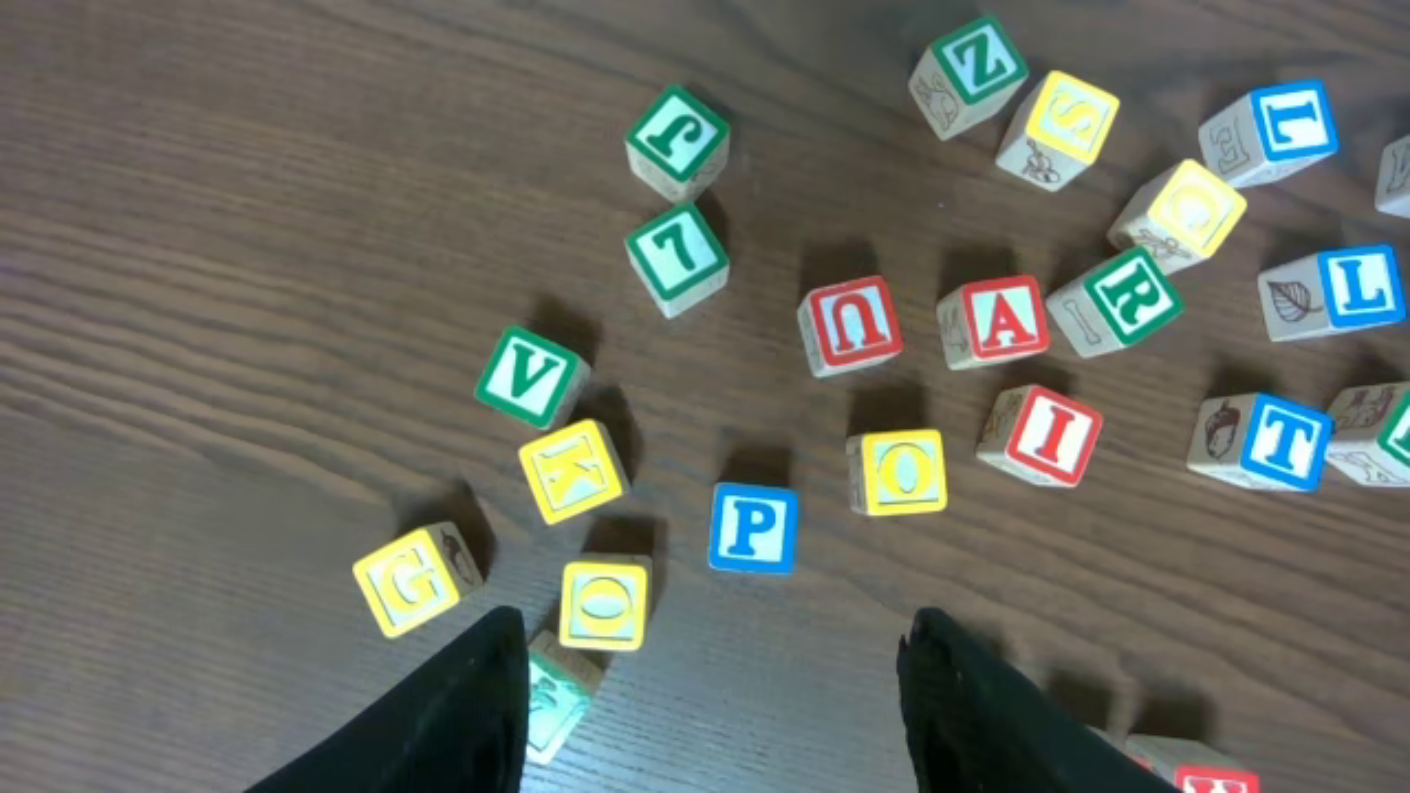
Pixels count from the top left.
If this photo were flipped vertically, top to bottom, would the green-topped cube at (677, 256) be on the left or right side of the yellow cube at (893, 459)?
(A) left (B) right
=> A
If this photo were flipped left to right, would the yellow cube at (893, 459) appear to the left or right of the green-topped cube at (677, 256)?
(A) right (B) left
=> B
